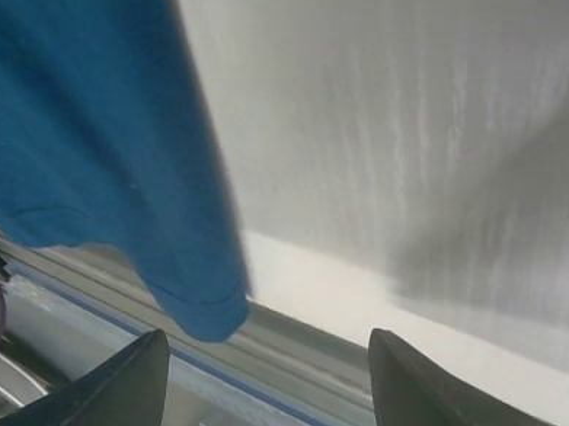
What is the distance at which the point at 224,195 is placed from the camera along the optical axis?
165mm

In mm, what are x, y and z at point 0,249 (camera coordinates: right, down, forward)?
(-206, 26, 404)

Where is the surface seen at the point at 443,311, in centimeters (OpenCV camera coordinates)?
(4.2, 2.6, 14.9)

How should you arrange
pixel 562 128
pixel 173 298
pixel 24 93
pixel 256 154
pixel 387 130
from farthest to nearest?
1. pixel 173 298
2. pixel 24 93
3. pixel 256 154
4. pixel 387 130
5. pixel 562 128

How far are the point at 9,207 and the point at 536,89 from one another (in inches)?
8.00

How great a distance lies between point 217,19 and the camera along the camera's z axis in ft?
0.38

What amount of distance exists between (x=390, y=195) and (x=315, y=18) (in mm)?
42

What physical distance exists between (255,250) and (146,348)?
72 mm

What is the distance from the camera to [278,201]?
15.3cm

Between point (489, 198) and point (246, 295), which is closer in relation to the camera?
point (489, 198)

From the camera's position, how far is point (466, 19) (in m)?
0.09

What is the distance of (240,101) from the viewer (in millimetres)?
131

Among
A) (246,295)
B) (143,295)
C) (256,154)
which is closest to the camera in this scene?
(256,154)

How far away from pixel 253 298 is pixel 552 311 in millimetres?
112

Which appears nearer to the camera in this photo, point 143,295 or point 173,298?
point 173,298

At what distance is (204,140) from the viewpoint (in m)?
0.15

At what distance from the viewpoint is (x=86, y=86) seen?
15.1cm

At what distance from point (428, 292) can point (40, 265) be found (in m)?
0.30

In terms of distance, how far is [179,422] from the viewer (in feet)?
1.81

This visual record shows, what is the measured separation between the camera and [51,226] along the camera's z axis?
235 millimetres

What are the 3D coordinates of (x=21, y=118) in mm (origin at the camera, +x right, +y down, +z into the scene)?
(-80, -29, 174)

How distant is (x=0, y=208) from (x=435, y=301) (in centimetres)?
17.5
